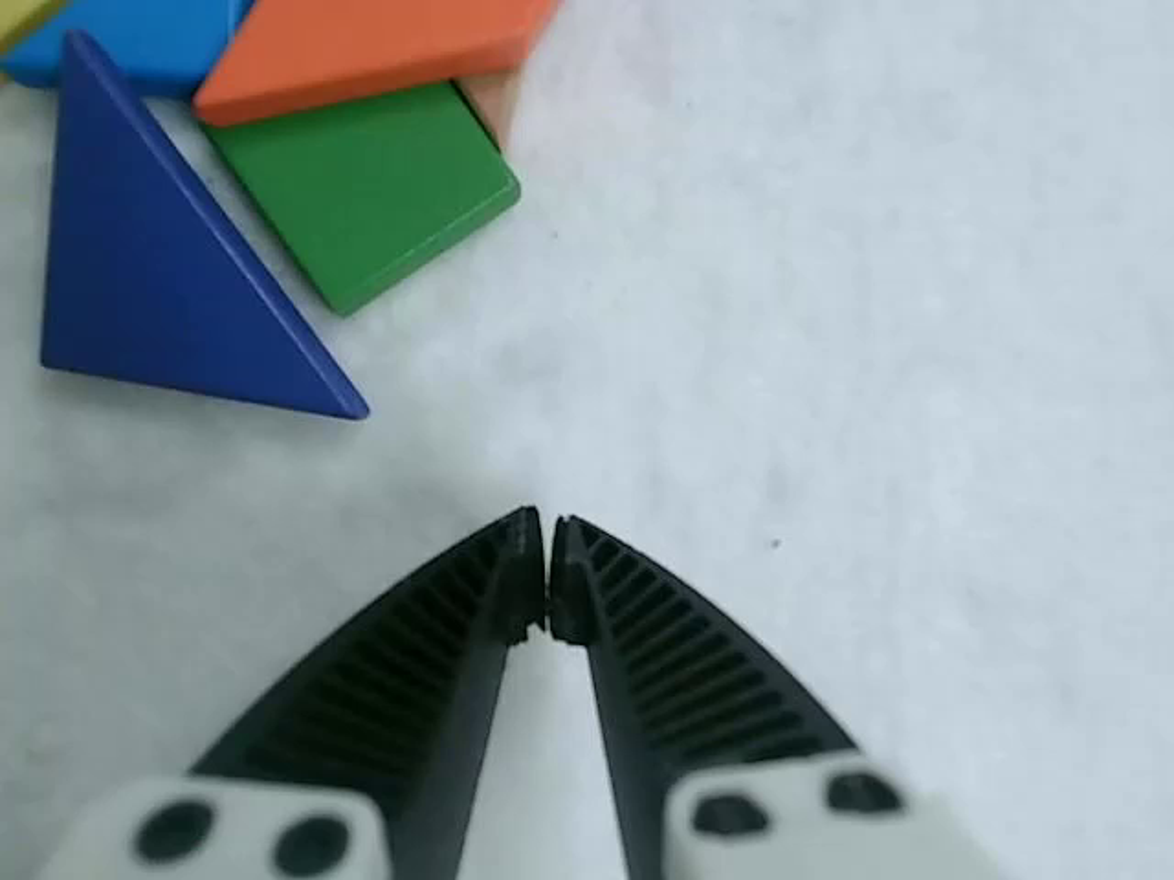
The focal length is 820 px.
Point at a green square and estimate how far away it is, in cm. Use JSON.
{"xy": [369, 184], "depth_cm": 14.7}
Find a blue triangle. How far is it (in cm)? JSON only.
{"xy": [160, 297], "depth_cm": 13.6}
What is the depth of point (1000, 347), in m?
0.163
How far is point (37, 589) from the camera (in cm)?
14.4
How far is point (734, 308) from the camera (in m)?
0.160
